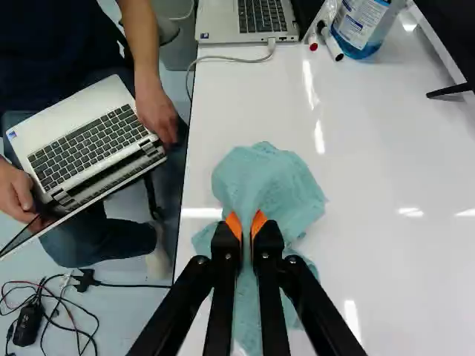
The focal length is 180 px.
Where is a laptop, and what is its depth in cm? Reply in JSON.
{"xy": [225, 21], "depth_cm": 39.0}
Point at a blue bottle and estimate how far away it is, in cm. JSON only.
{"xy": [361, 24], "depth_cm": 31.1}
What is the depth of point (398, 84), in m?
0.340
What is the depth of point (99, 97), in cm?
46.2
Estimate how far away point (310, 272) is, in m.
0.114
